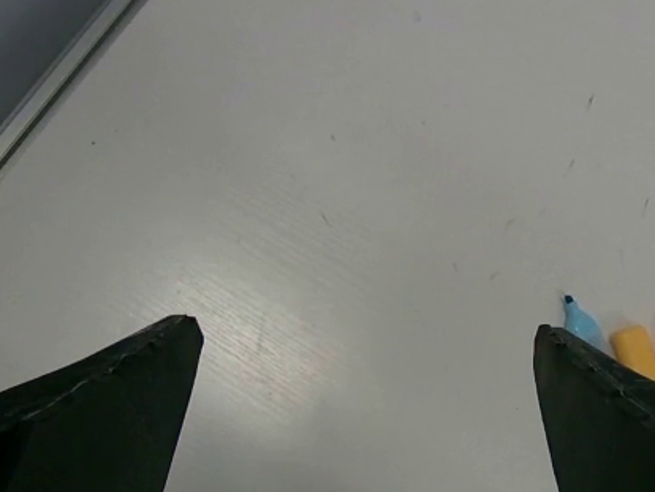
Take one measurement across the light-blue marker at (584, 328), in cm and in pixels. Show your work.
True span ~ 4.1 cm
Edge pixels: (563, 307), (608, 352)
Span in pixels = sqrt((608 - 563)**2 + (352 - 307)**2) = 64 px
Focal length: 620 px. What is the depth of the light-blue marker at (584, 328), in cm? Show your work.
Depth = focal length * true span / span in pixels = 620 * 4.1 / 64 = 39.7 cm
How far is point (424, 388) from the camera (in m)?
0.387
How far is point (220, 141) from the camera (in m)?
0.393
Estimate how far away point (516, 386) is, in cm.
40.0
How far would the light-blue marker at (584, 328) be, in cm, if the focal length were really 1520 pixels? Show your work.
Depth = focal length * true span / span in pixels = 1520 * 4.1 / 64 = 97.4 cm
